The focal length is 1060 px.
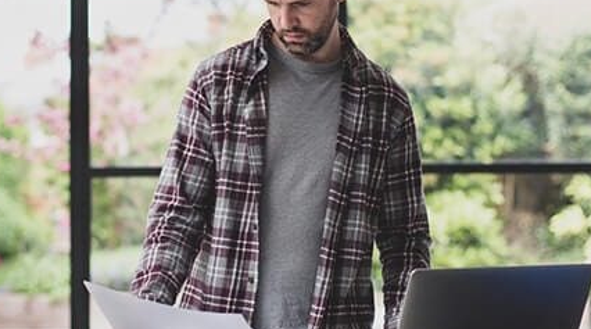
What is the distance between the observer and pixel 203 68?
6.93ft

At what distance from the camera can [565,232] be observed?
12.9ft

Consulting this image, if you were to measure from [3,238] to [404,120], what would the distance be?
6.78m

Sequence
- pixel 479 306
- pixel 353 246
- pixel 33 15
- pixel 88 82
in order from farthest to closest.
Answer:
pixel 33 15 → pixel 88 82 → pixel 353 246 → pixel 479 306

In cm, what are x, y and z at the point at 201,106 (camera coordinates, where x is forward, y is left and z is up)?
(208, 18, 11)

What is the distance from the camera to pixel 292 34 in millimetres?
2011

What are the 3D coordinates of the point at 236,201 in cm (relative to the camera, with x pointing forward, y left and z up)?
(205, 11, -7)

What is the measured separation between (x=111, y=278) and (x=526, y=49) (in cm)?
176

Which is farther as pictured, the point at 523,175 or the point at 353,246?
the point at 523,175

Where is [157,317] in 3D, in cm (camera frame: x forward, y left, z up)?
(157, 21, -23)

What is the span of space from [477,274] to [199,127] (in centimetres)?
76

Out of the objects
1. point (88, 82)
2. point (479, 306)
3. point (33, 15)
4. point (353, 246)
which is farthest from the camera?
point (33, 15)

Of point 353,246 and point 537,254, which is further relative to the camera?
point 537,254

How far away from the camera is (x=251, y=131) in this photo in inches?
81.4

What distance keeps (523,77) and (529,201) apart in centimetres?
46

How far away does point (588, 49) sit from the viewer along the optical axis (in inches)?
155

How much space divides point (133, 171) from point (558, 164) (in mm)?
1546

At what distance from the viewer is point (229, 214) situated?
6.72ft

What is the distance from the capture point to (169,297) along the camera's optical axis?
194 centimetres

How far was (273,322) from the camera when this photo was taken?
2086mm

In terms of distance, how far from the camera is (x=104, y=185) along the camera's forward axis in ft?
12.6

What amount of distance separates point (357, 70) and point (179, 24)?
1.85 m

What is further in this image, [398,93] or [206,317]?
[398,93]
